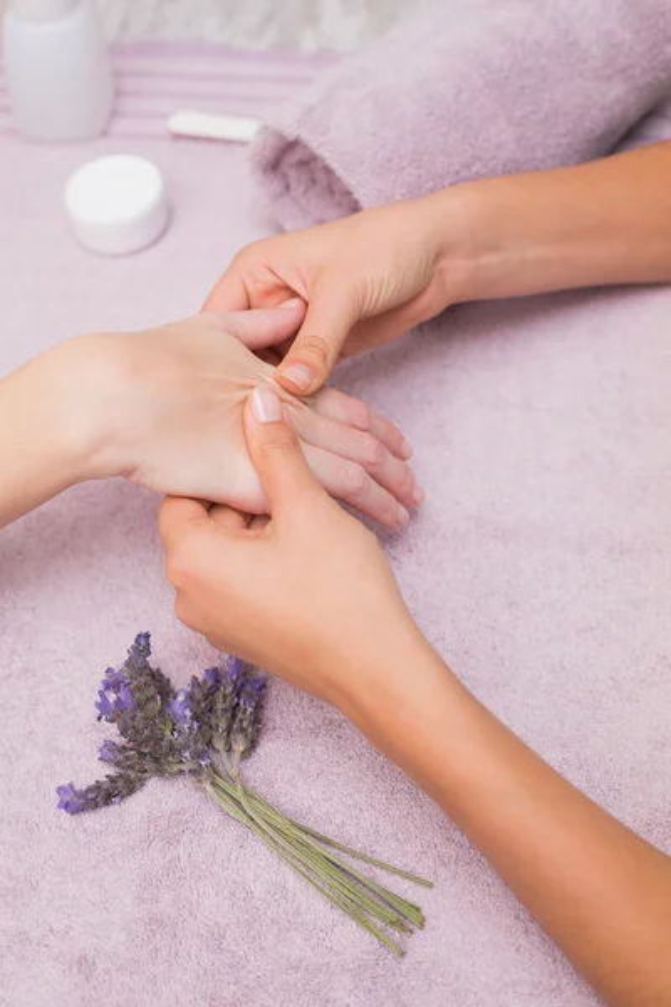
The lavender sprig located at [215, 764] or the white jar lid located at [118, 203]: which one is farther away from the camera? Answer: the white jar lid
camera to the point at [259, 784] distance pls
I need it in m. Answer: roughly 0.664 meters
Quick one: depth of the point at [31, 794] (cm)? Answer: roughly 66.1 centimeters
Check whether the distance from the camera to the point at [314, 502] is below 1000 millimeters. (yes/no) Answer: yes
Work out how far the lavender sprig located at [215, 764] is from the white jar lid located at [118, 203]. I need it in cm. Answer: roughly 31.3 centimeters
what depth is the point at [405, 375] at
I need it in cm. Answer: roughly 78.7 centimeters
